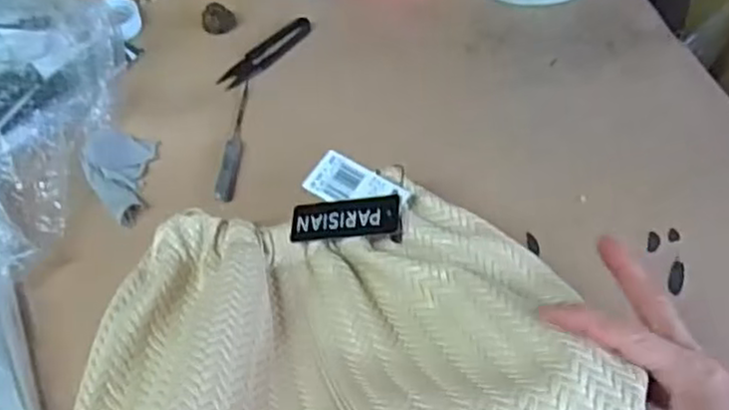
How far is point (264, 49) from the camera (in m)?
0.591
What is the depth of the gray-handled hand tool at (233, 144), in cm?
53.6
